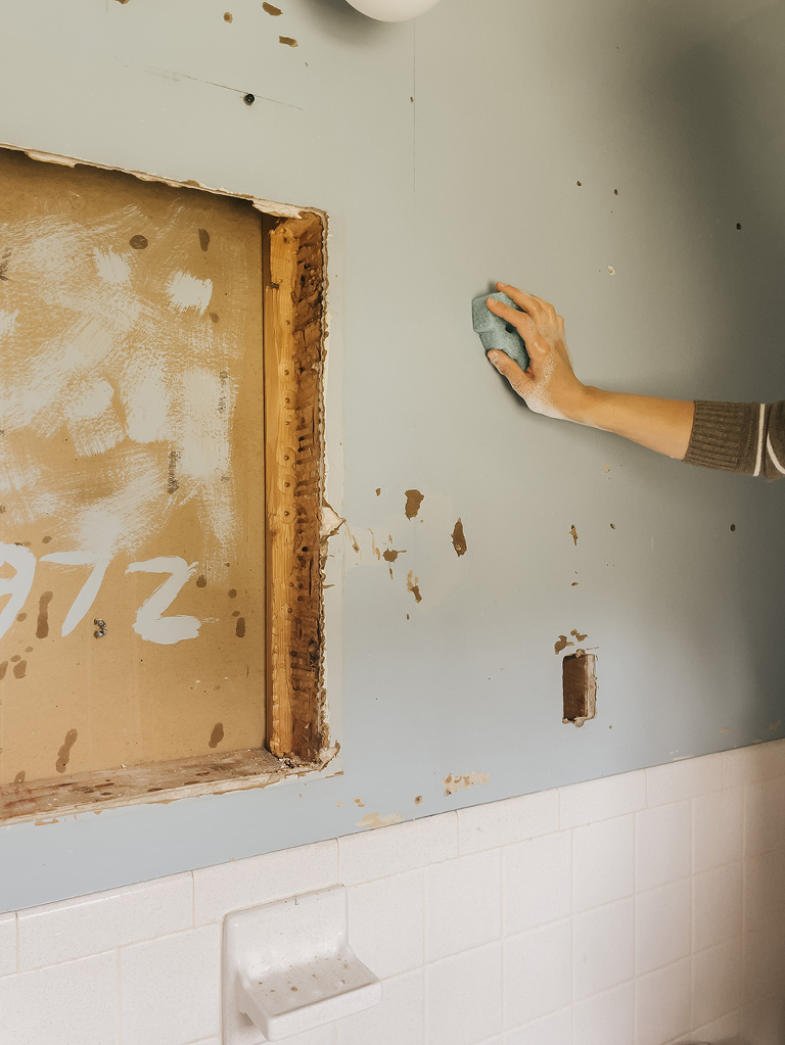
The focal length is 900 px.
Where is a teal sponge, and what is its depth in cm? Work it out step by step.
Location: (499, 329)
Endpoints: (476, 298), (524, 369)
Size in the image = √((524 - 476)² + (369 - 298)²) = 86 px
Actual size ≈ 9.5 cm
Distance = focal length × actual size / size in the image = 900 × 9.5 / 86 = 99.4 cm
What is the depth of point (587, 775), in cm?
109.0
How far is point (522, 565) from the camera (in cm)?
103.8
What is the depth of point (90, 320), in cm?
86.6
